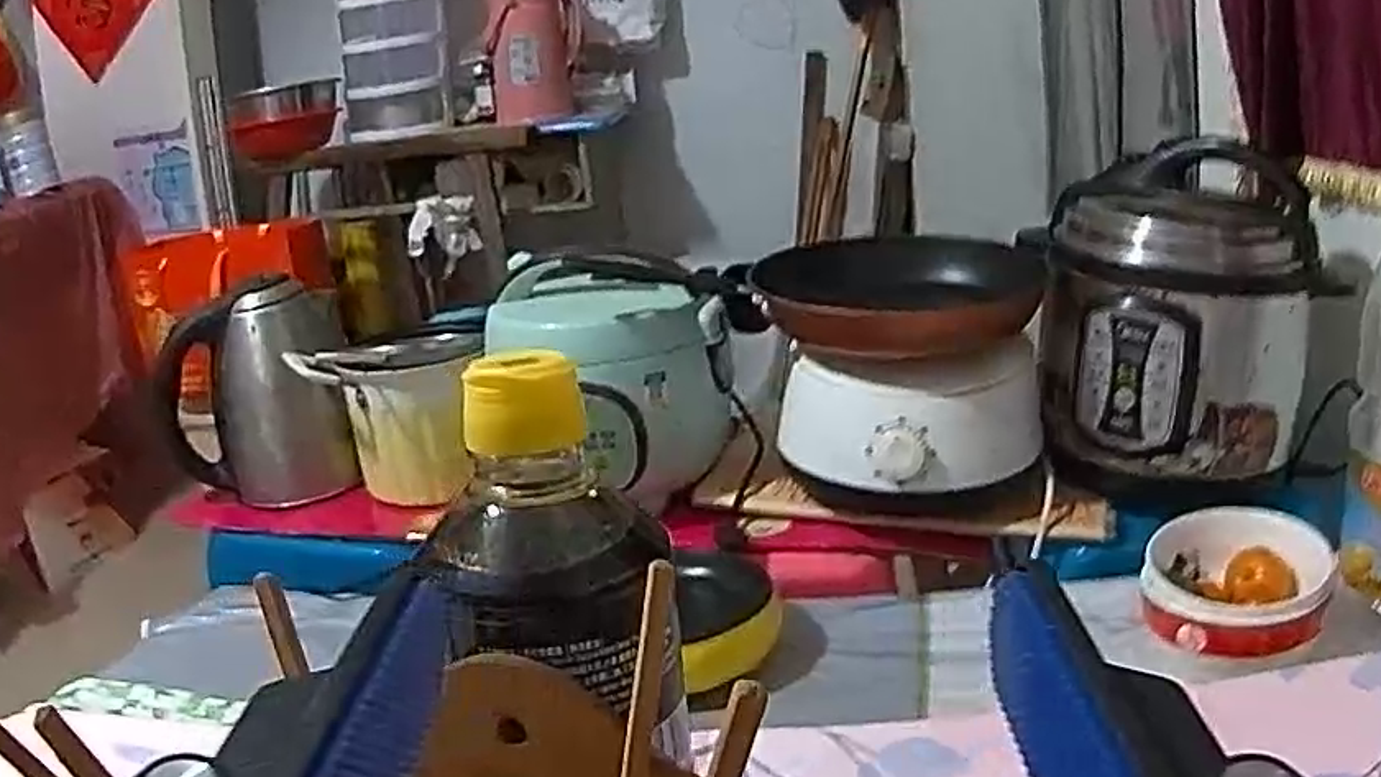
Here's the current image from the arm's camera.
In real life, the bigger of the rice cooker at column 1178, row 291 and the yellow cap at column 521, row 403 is the rice cooker.
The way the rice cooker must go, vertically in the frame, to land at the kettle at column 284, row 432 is down.
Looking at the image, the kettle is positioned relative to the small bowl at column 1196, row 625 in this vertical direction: up.
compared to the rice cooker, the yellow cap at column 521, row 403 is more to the left in this shot.
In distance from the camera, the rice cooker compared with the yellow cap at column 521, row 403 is farther.
